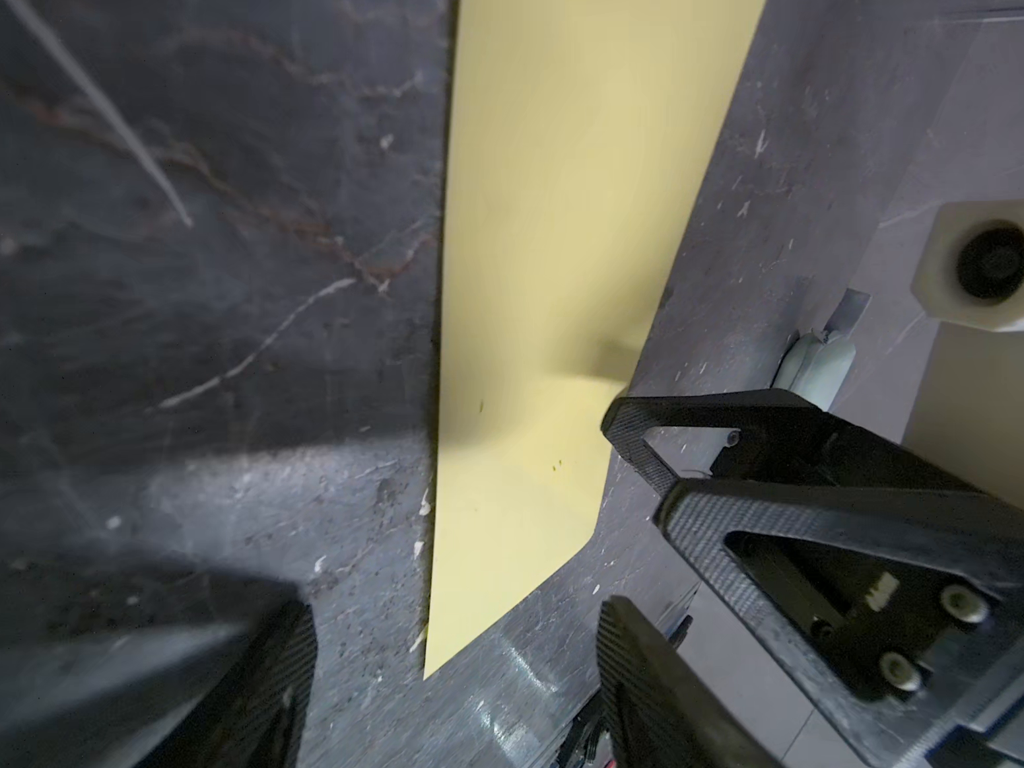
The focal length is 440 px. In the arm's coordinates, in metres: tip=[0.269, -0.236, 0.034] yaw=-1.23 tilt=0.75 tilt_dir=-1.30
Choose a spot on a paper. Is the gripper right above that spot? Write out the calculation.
Paper: pixel (593, 86)
Where the gripper would land: (387, 559)
Error right in the image ≈ 0.057 m
Error up in the image ≈ 0.095 m
Image right, in the arm's axes = (cos(yaw), sin(yaw)) = (cos(-1.23), sin(-1.23)) = (0.334, -0.942)
Image up, in the arm's axes = (-sin(yaw), cos(yaw)) = (0.942, 0.334)
Move = error right * image right + error up * image up = 0.057 * (0.334, -0.942) + 0.095 * (0.942, 0.334) = (0.109, -0.022) m
Target = tip + move = (0.269, -0.236) + (0.109, -0.022) = (0.378, -0.258) m
Distance to move = sqrt(0.109^2 + (-0.022)^2) = 0.111 m
Lined up (within 0.02 m)? 0.111 >= 0.02, so no
